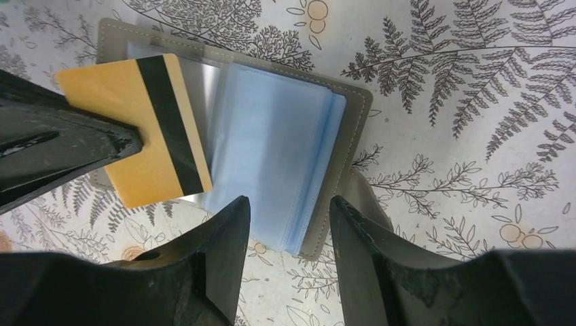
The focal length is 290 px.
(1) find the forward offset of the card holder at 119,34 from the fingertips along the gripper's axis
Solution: roughly 4.3in
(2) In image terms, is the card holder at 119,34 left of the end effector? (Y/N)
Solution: Y
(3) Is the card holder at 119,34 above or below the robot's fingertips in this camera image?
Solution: above
